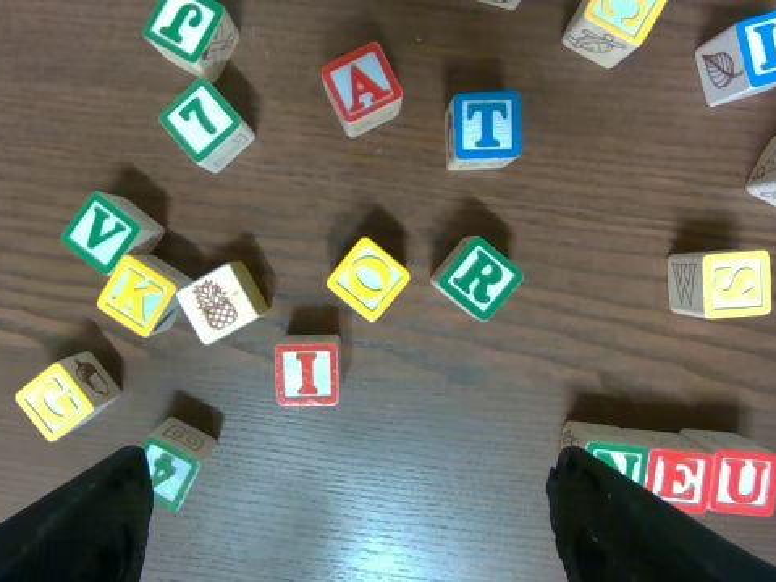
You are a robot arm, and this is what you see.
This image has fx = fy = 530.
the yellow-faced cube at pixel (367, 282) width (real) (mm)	30
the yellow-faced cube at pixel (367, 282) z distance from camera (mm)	246
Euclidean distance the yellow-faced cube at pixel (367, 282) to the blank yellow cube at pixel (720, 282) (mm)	162
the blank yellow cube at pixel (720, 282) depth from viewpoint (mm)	239
